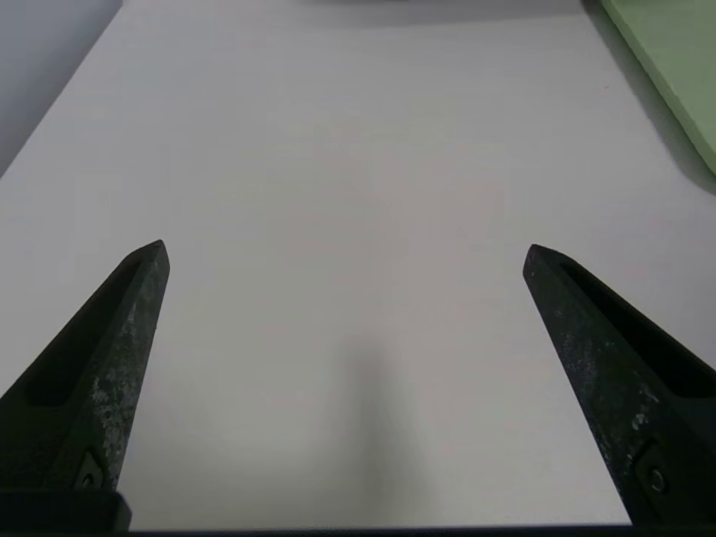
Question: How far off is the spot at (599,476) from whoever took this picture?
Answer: 17.7 cm

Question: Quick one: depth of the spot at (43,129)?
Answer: 33.4 cm

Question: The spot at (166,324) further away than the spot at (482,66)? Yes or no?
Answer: no

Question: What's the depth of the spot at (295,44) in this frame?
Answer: 39.2 cm

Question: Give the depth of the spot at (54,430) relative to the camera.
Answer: 6.5 cm

